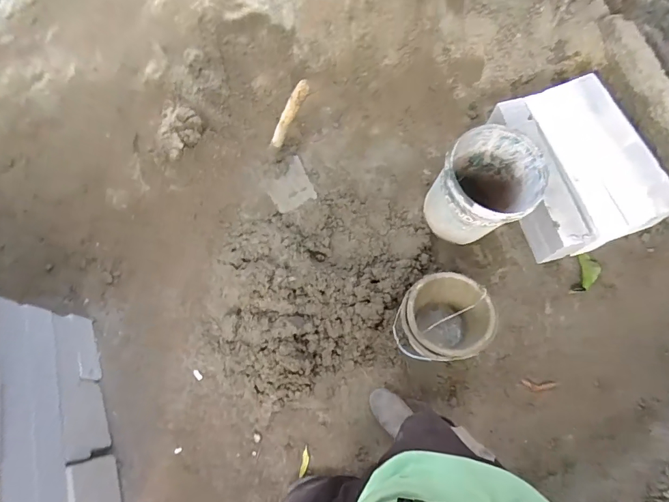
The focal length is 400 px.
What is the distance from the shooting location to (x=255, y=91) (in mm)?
1583

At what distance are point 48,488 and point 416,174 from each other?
1414mm

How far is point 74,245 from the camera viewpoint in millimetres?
1313

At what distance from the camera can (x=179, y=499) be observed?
1082 mm

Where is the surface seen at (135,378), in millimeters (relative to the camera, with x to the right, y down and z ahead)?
(-597, 382, 1193)

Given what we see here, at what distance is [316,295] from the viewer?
130.5cm

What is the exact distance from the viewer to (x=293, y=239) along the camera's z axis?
1383 mm

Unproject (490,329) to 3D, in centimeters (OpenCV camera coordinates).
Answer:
(45.1, 22.6, 115.1)

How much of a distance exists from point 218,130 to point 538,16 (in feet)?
4.20

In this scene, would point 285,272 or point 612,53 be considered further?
point 612,53

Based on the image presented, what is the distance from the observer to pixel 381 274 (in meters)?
1.35

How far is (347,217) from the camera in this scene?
1454mm

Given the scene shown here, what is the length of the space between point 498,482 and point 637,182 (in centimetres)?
120.4

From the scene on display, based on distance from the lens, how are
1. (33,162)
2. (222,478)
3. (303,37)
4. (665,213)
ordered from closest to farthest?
(222,478), (665,213), (33,162), (303,37)

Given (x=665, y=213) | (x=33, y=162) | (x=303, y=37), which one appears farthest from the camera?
(x=303, y=37)

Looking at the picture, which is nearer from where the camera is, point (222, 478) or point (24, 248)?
point (222, 478)

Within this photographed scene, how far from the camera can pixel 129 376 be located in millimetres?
1194

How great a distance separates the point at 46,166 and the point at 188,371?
89.9 cm

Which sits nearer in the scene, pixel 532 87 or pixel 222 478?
pixel 222 478

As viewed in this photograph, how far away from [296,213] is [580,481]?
1.19 m

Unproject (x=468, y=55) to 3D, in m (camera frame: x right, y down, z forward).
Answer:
(0.521, -0.760, 1.547)

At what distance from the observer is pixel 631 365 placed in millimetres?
1374

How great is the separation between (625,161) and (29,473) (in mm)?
1791
